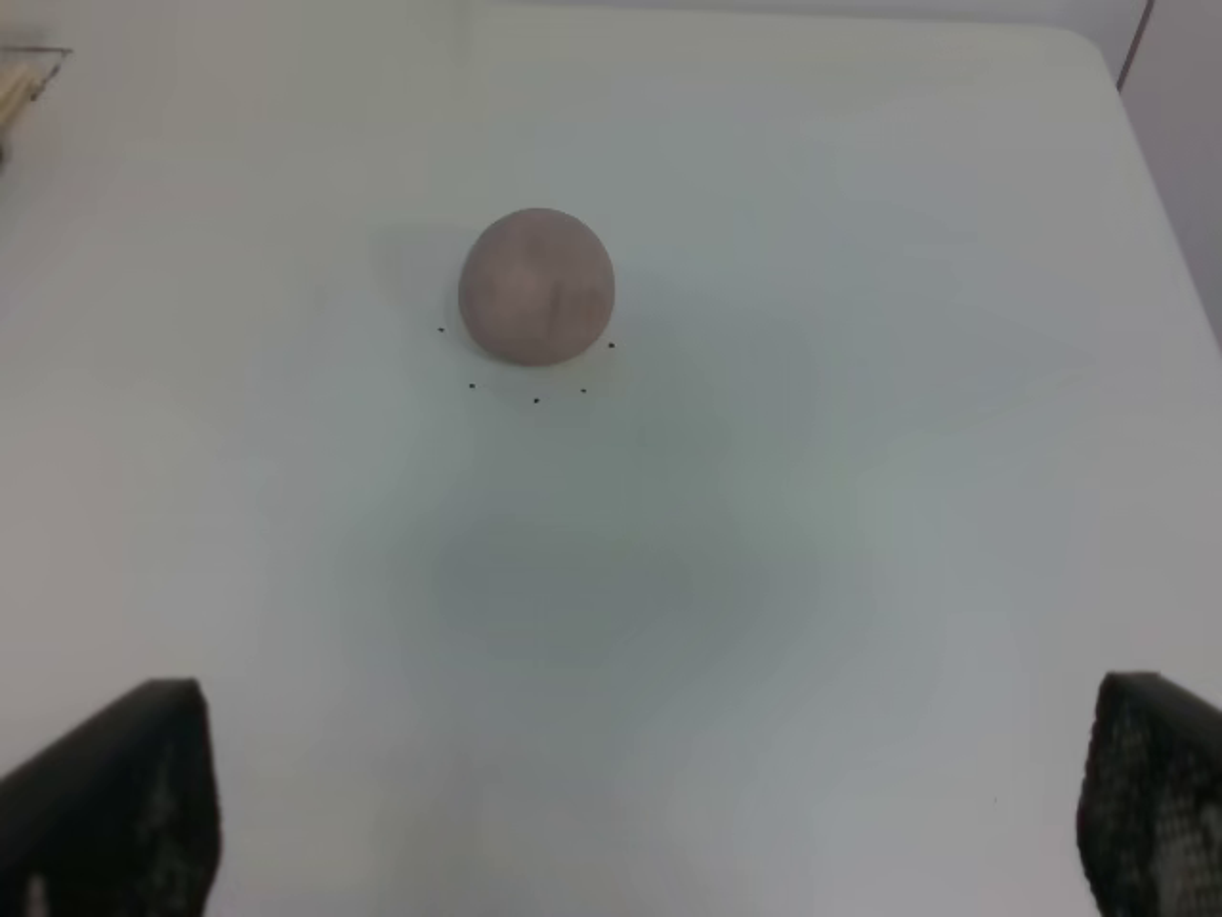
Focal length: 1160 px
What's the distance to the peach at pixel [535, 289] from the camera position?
~47.2 cm
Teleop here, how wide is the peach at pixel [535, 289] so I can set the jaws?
~6.5 cm
